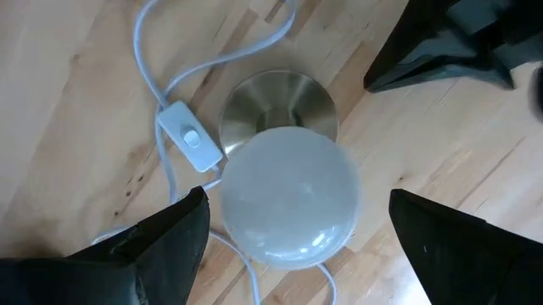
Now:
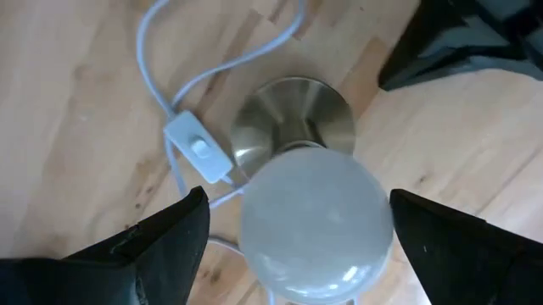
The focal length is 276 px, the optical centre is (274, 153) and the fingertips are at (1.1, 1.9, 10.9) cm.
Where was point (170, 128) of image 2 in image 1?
[162, 117]
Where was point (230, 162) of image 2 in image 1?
[220, 152]
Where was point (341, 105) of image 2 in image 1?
[327, 102]
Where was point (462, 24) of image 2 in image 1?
[439, 37]
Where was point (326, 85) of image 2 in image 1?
[314, 80]
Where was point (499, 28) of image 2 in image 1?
[468, 41]
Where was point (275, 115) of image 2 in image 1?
[263, 105]
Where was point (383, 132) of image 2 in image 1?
[367, 132]
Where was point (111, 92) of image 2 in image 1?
[106, 80]
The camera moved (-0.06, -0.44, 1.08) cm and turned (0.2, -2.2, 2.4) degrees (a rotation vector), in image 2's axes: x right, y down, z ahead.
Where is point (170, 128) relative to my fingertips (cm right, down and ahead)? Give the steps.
Match in image 1: (162, 117)
Lens distortion: small
Without the rotation = (162, 117) rotated by (-0.2, 2.2, -2.4) degrees = (173, 123)
Shift in y = 123 − 128 = -5 px, too small to triangulate
Depth by eye ≈ 21.1 cm
Right of the camera = (x − centre x) × depth ÷ focal length = (170 − 274) × 21.1 ÷ 276 = -8.0 cm
Down from the camera = (y − centre y) × depth ÷ focal length = (128 − 153) × 21.1 ÷ 276 = -1.9 cm
From the fingertips = (right, down, depth) − fingertips = (-8.0, -1.9, 21.1) − (1.1, 1.9, 10.9) = (-9.1, -3.8, 10.2) cm
Is that point where the fingertips would close? no
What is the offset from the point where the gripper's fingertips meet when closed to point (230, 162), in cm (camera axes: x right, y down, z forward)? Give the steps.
Match in image 1: (220, 152)
Lens distortion: small
Without the rotation = (220, 152) rotated by (-0.2, 2.2, -2.4) degrees = (231, 155)
Shift in y = 155 − 162 = -7 px, too small to triangulate
Depth by eye ≈ 23.0 cm
Right of the camera = (x − centre x) × depth ÷ focal length = (230 − 274) × 23.0 ÷ 276 = -3.7 cm
Down from the camera = (y − centre y) × depth ÷ focal length = (162 − 153) × 23.0 ÷ 276 = 0.8 cm
From the fingertips = (right, down, depth) − fingertips = (-3.7, 0.8, 23.0) − (1.1, 1.9, 10.9) = (-4.8, -1.1, 12.1) cm
Is that point where the fingertips would close? no
